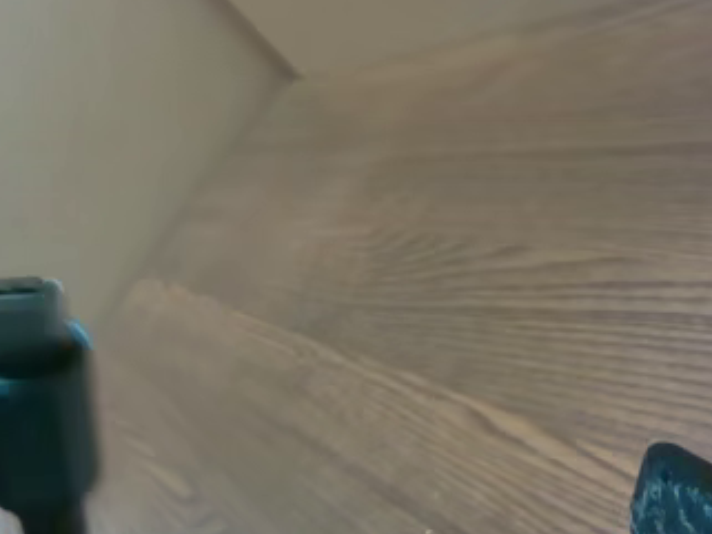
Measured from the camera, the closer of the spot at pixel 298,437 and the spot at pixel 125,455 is the spot at pixel 298,437.
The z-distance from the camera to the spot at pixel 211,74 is 106 centimetres.
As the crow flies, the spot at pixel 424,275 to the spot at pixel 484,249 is 5 centimetres.
